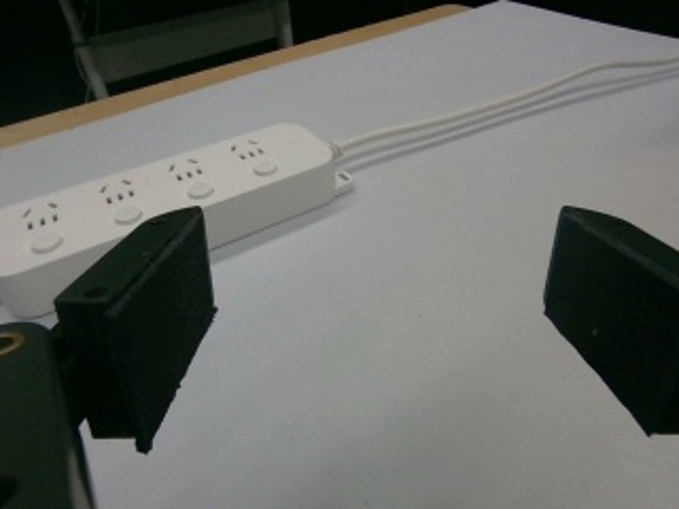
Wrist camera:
the point at column 177, row 344 distance from the point at column 79, row 126 (centimeters): 46.4
the point at column 620, row 355 depth from viewpoint (centimeters): 8.3
more remote of the point at column 646, row 257 and the point at column 79, row 126: point at column 79, row 126
more remote of the point at column 272, row 92 and the point at column 51, row 236: point at column 272, row 92
measured depth of the point at column 177, row 344 (centimeters): 8.9
the point at column 646, row 257–the point at column 119, row 43 distance (centimeters): 202.6
distance from camera to the point at column 119, row 43 (centimeters): 172.7
d(the point at column 272, row 92, the point at column 620, row 355) (centimeters): 44.0
